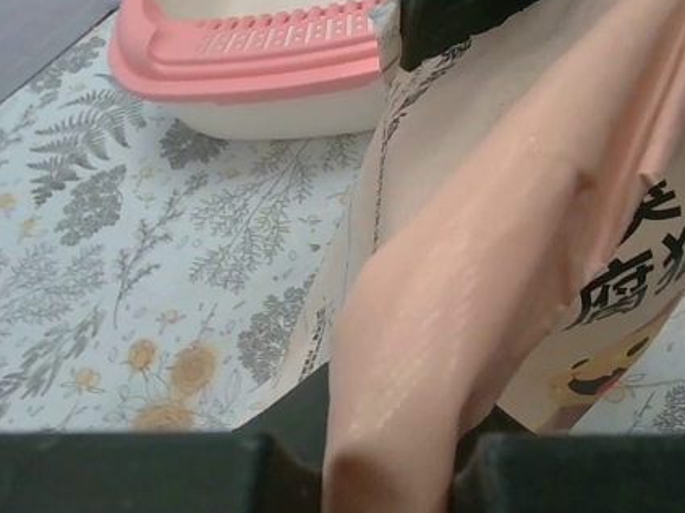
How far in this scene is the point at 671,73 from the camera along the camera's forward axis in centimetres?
9.9

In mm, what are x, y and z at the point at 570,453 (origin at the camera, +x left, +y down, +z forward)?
(-12, 10, 33)

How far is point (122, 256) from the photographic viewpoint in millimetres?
458

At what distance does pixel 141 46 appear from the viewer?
0.41 metres

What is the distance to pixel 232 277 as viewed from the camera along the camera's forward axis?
423 millimetres

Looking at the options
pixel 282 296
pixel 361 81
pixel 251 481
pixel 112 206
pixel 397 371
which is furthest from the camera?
pixel 112 206

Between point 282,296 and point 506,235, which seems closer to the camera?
point 506,235

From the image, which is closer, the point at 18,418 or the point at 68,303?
the point at 18,418

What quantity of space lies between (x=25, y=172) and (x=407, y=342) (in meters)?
0.53

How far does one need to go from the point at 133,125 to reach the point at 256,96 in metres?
0.18

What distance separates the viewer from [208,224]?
1.487 ft

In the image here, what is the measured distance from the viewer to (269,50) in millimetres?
389

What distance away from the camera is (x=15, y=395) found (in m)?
0.42

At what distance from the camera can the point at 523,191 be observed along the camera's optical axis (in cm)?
9.0

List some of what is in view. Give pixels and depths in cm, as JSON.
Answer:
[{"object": "bag", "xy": [591, 149], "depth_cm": 9.4}]

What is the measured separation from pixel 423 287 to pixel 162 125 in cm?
47.4

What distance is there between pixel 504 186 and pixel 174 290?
1.199 feet

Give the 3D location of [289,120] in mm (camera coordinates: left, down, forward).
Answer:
(35, -92, 433)
